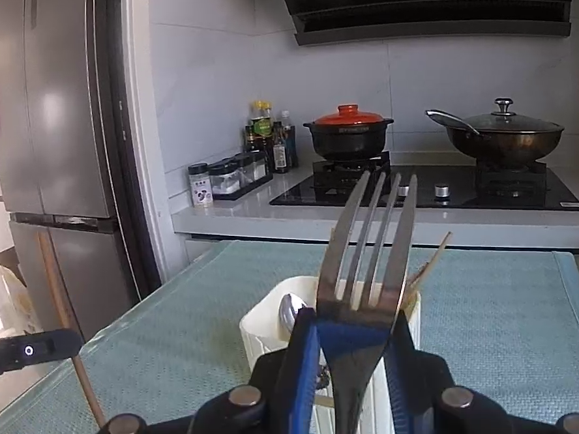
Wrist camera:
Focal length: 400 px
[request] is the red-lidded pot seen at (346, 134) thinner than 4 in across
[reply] Nope
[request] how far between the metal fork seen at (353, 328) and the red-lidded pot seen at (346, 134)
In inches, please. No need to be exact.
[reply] 37 in
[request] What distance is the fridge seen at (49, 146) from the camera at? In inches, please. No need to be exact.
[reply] 39 in
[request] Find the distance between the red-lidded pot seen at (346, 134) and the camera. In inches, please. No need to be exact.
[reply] 41 in
